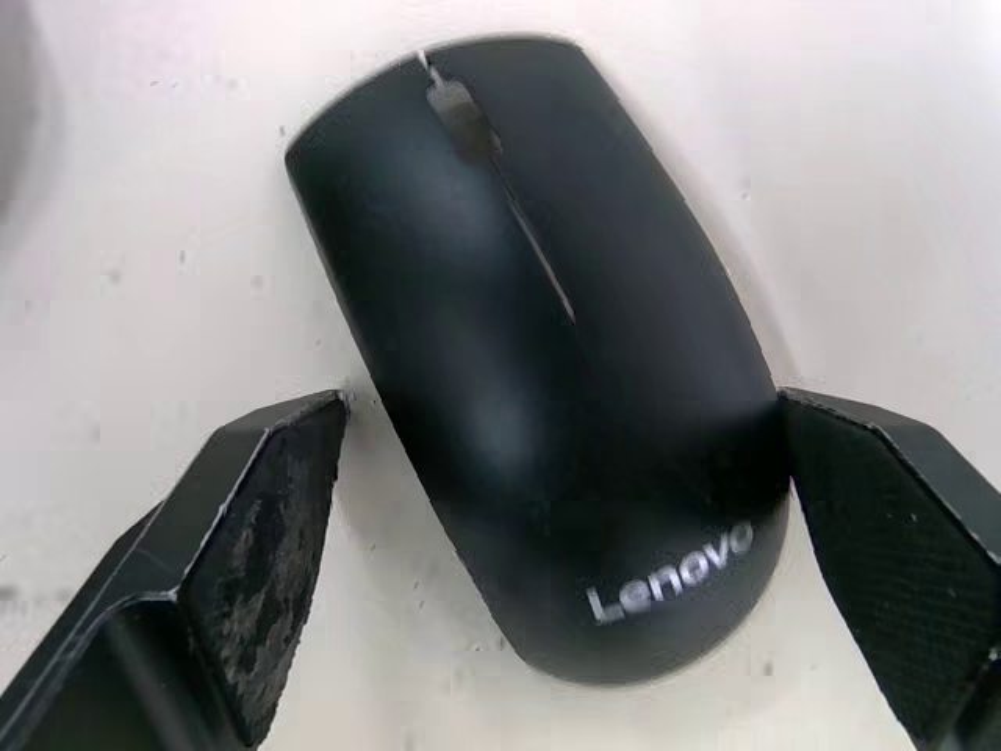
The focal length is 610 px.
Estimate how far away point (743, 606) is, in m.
0.091
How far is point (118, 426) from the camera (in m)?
0.099
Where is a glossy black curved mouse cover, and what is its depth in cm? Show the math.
Pixel: (554, 335)
Endpoints: (413, 58), (707, 647)
Size in the image = sqrt((707 - 413)**2 + (647 - 58)**2) = 658 px
Real size ~ 10.3 cm
Distance = focal length * real size / size in the image = 610 * 10.3 / 658 = 9.5 cm
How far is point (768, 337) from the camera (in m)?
0.109
